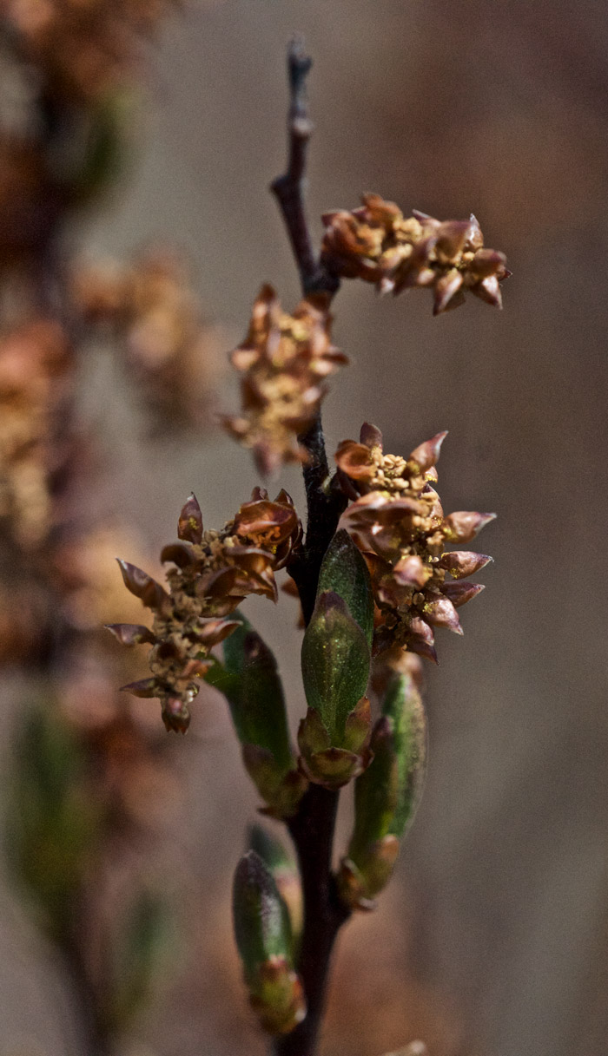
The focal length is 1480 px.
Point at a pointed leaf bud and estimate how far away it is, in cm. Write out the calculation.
Position in the image: (385, 794)
Edges: (360, 906), (413, 678)
Span in pixels = √((413 − 360)² + (906 − 678)²) = 234 px
Real span ≈ 1.3 cm
Distance = focal length × real span / span in pixels = 1480 × 1.3 / 234 = 8.2 cm
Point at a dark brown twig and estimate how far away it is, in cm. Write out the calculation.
Position in the image: (296, 176)
Edges: (294, 37), (307, 292)
Span in pixels = √((307 − 294)² + (292 − 37)²) = 255 px
Real span ≈ 1.2 cm
Distance = focal length × real span / span in pixels = 1480 × 1.2 / 255 = 7.0 cm
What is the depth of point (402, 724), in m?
0.080
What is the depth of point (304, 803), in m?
0.078
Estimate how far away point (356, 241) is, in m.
0.070
